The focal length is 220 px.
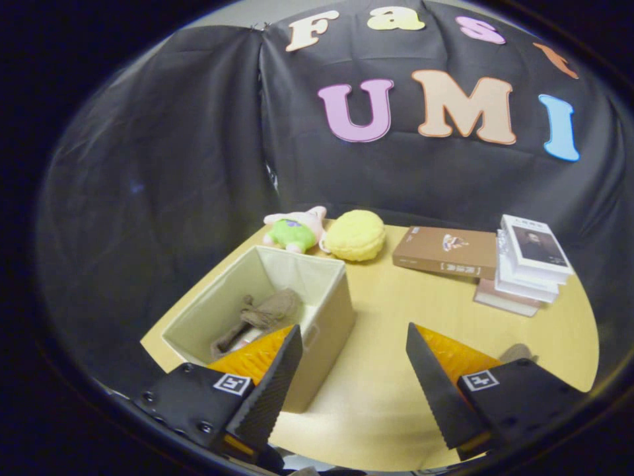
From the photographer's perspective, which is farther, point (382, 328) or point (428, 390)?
point (382, 328)

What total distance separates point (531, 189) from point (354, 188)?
2.307ft

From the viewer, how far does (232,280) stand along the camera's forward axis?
39.1 centimetres

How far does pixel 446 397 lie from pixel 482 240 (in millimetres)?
532

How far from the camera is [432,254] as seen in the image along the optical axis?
0.456m

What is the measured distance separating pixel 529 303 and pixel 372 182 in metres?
0.718

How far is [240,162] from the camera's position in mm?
850

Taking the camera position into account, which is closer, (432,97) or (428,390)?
(428,390)

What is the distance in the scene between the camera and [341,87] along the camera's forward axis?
0.639 metres

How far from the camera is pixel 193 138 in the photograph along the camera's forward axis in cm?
62.5

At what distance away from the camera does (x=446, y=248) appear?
1.509 ft

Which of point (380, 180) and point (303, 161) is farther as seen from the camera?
point (303, 161)

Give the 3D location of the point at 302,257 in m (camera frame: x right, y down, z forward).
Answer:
(-0.024, 0.036, 0.356)

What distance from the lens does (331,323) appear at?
0.952 feet

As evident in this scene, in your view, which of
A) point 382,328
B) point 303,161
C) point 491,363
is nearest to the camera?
point 491,363

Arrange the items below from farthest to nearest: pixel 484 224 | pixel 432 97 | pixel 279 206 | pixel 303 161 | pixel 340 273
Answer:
1. pixel 279 206
2. pixel 303 161
3. pixel 484 224
4. pixel 432 97
5. pixel 340 273

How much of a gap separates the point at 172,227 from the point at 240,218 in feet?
1.071

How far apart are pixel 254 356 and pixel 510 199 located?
0.857m

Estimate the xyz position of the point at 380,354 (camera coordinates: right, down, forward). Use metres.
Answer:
(0.104, 0.242, 0.325)

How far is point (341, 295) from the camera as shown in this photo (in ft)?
1.028

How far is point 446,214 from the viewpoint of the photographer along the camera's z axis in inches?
27.86

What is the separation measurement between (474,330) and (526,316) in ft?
0.472

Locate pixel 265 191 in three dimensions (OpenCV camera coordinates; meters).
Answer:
(-0.252, -0.255, 1.008)
